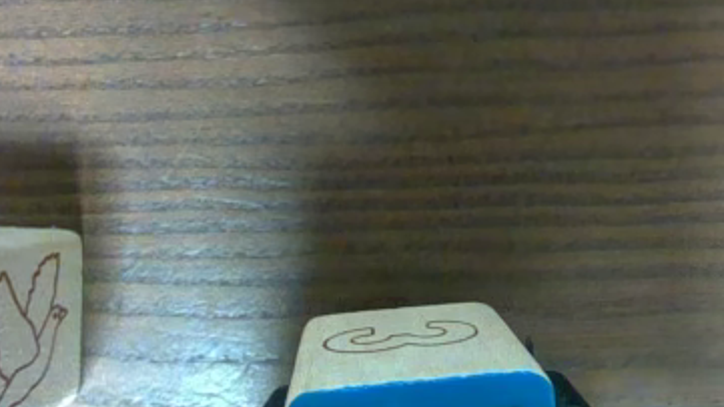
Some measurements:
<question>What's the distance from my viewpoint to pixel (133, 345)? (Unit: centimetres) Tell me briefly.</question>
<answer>Along the camera's viewing axis, pixel (133, 345) is 11.6 centimetres out.</answer>
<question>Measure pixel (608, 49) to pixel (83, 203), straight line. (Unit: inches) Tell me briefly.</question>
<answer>The estimated distance from pixel (83, 203) to pixel (608, 49) is 3.7 inches.</answer>
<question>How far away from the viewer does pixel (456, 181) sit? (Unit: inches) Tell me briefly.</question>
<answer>The depth of pixel (456, 181) is 4.4 inches.</answer>
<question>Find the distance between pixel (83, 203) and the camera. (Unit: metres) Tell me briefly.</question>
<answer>Measured from the camera, pixel (83, 203) is 0.116 metres away.</answer>
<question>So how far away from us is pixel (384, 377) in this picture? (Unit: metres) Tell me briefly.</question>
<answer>From where the picture was taken, pixel (384, 377) is about 0.072 metres away.</answer>
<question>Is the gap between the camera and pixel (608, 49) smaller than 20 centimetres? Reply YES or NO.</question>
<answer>YES.</answer>
